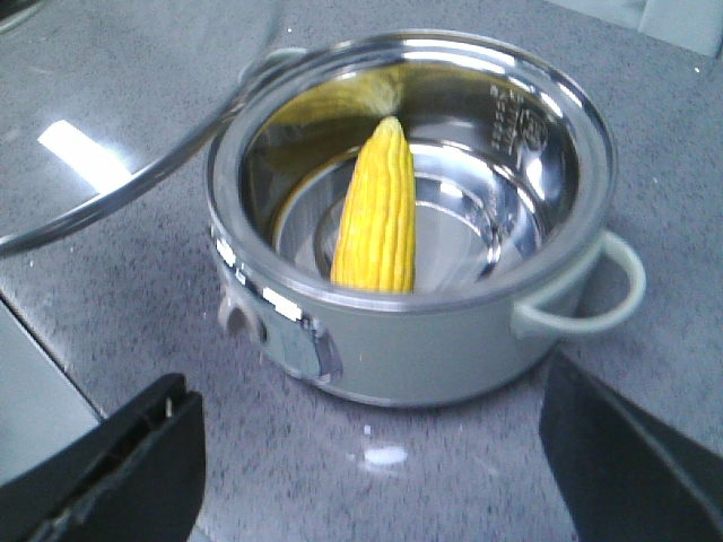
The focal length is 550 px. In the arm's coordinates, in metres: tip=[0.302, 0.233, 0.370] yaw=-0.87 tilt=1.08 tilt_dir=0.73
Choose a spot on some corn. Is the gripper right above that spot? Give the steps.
Corn: at (375, 245)
Spot straight below the gripper: below the picture
Gap right in the picture ≈ -0.003 m
Gap up in the picture ≈ 0.176 m
Picture right, in the arm's axes = (cos(yaw), sin(yaw)) = (cos(-0.87), sin(-0.87)) = (0.645, -0.764)
Picture up, in the arm's axes = (-sin(yaw), cos(yaw)) = (0.764, 0.645)
Move = gap right × picture right + gap up × picture up = -0.003 × (0.645, -0.764) + 0.176 × (0.764, 0.645) = (0.133, 0.116) m
Target = tip + move = (0.302, 0.233) + (0.133, 0.116) = (0.435, 0.349) m
Distance to move = √(0.133² + 0.116²) = 0.176 m
Lined up (within 0.02 m)? 0.176 ≥ 0.02, so no
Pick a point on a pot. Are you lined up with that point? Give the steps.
Pot: at (513, 151)
Spot straight below the gripper: below the picture
Gap right in the picture ≈ 0.097 m
Gap up in the picture ≈ 0.262 m
Picture right, in the arm's axes = (cos(yaw), sin(yaw)) = (cos(-0.87), sin(-0.87)) = (0.645, -0.764)
Picture up, in the arm's axes = (-sin(yaw), cos(yaw)) = (0.764, 0.645)
Move = gap right × picture right + gap up × picture up = 0.097 × (0.645, -0.764) + 0.262 × (0.764, 0.645) = (0.263, 0.095) m
Target = tip + move = (0.302, 0.233) + (0.263, 0.095) = (0.565, 0.328) m
Distance to move = √(0.263² + 0.095²) = 0.280 m
Lined up (within 0.02 m)? 0.280 ≥ 0.02, so no
